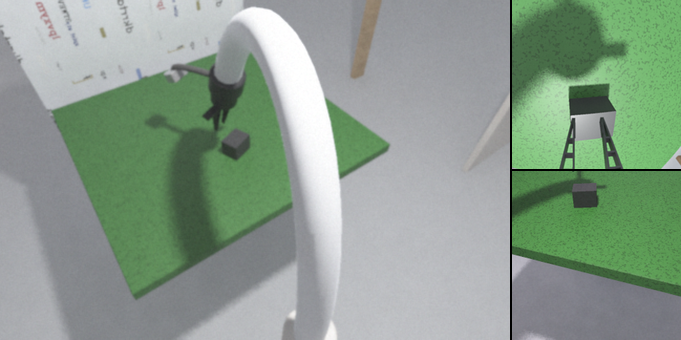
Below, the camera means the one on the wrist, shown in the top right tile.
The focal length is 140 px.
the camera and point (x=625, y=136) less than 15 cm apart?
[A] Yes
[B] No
B
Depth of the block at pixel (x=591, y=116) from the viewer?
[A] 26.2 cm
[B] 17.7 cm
B
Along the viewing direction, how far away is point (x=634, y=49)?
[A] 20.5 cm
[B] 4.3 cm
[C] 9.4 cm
A
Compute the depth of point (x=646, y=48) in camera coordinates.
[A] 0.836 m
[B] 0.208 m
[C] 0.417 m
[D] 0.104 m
B
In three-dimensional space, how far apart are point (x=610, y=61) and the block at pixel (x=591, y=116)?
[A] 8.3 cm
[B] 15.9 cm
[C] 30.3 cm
A
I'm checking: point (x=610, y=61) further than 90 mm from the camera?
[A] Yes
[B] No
A
